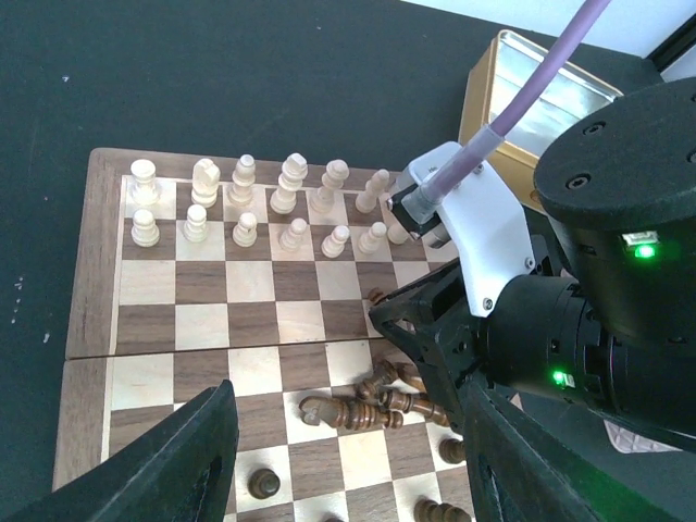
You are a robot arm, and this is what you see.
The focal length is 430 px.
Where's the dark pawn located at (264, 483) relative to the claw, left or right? left
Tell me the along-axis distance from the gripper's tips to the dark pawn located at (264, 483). about 7.9 centimetres
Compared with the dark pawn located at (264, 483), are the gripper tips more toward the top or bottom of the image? top
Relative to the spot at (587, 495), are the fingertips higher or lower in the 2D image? higher
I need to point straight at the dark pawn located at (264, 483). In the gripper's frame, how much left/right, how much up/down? 4.7 centimetres left and 13.0 centimetres down
